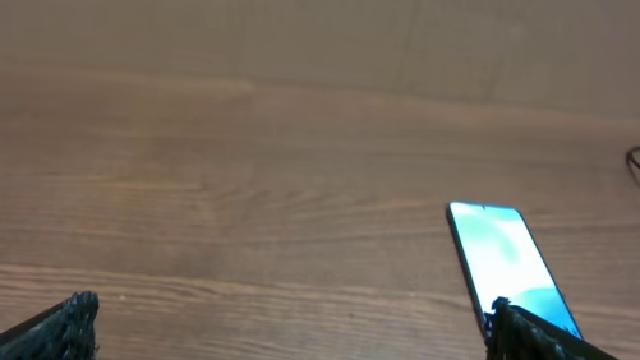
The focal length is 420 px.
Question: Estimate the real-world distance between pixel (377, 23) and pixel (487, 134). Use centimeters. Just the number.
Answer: 21.7

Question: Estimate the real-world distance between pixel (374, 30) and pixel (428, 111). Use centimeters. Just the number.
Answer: 14.1

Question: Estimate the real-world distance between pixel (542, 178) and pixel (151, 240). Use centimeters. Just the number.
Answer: 44.5

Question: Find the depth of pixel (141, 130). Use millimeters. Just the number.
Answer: 493

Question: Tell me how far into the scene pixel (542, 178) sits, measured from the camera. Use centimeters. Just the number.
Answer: 51.1

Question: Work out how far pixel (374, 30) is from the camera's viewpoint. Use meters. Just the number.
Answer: 0.596

